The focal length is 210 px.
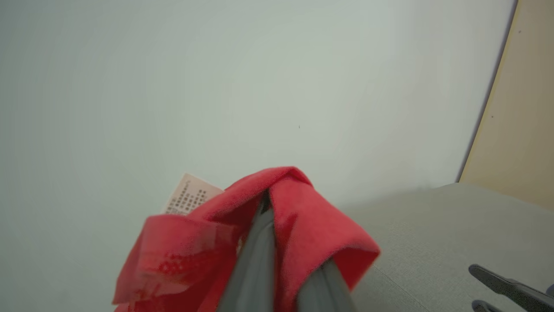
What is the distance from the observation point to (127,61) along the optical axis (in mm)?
402

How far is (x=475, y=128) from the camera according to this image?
4.393 ft

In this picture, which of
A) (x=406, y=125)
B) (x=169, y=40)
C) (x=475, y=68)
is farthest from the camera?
(x=475, y=68)

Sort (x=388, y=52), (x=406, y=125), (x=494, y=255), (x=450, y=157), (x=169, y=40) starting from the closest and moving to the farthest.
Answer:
(x=169, y=40) → (x=494, y=255) → (x=388, y=52) → (x=406, y=125) → (x=450, y=157)

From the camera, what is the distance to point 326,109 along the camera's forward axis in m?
0.680

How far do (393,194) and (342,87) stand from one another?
654 millimetres

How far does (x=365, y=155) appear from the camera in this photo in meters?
0.850

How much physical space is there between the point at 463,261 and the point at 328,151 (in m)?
0.460

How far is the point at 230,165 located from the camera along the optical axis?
0.574 metres

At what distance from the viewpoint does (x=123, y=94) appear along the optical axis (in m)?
0.413

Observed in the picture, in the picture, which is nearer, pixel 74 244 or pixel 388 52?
pixel 74 244

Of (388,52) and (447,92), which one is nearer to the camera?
(388,52)

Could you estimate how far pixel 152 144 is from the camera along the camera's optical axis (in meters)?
0.466

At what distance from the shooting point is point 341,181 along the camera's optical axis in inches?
32.49

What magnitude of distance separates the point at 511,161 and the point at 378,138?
91.1 centimetres

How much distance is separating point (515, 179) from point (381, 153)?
2.952 feet

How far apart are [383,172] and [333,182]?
0.989 feet

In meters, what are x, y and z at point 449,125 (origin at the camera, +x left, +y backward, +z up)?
(-0.932, -1.124, 0.220)

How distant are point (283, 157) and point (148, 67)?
1.334 feet

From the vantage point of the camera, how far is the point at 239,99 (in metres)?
0.534

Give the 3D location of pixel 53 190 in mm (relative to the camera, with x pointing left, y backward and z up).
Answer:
(446, -398, -51)

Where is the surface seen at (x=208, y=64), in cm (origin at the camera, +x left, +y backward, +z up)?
(15.6, -47.5, 22.9)

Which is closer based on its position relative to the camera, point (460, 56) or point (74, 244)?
point (74, 244)
